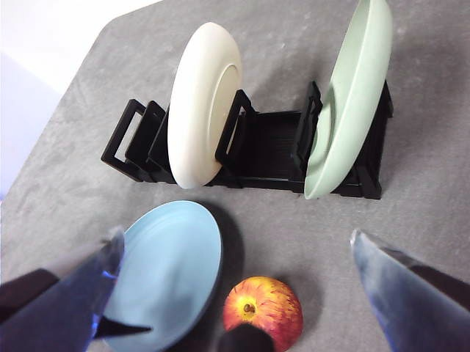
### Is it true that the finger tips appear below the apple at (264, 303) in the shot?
No.

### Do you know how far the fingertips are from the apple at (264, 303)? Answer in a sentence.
Measured from the fingertips, the apple at (264, 303) is 7.4 inches away.

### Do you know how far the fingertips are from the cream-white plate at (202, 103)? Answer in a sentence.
Measured from the fingertips, the cream-white plate at (202, 103) is 8.6 inches away.

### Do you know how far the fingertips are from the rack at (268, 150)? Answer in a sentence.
Measured from the fingertips, the rack at (268, 150) is 13.0 inches away.

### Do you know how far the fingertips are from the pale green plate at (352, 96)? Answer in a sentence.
Measured from the fingertips, the pale green plate at (352, 96) is 5.8 inches away.

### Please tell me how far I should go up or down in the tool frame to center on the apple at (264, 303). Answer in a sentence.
The gripper's vertical error to the apple at (264, 303), expressed in its own frame, is 5.7 inches down.

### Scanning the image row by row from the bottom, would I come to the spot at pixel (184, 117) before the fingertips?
No.

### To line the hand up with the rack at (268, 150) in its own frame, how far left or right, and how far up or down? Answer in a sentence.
The alignment correction needed for the rack at (268, 150) in gripper coordinates is 1.5 inches right and 2.4 inches down.

